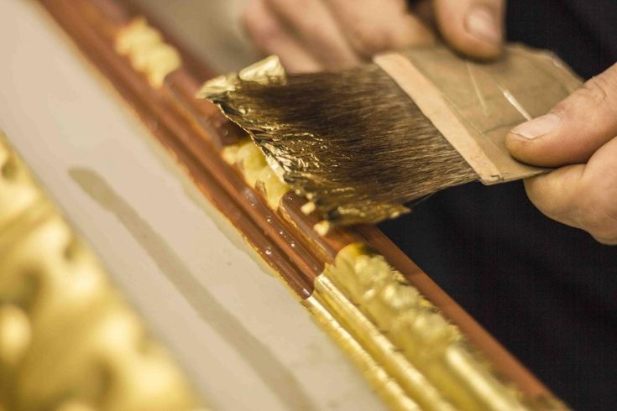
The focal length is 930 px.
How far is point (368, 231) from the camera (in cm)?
24.2
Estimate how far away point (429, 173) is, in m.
0.247
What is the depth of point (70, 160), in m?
0.254
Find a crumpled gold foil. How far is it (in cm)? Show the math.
Position in the image: (301, 152)
Endpoints: (221, 76), (365, 222)
Apparent size = sqrt((365 - 221)^2 + (222 - 76)^2) = 205 px
Physical size ≈ 5.3 cm
Distance from the camera = focal length * physical size / apparent size = 930 * 5.3 / 205 = 24.0 cm
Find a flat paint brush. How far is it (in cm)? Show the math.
Position in the image: (391, 123)
Endpoints: (203, 96), (576, 86)
Apparent size = sqrt((576 - 203)^2 + (96 - 86)^2) = 373 px
Physical size ≈ 10.2 cm
Distance from the camera = focal length * physical size / apparent size = 930 * 10.2 / 373 = 25.4 cm
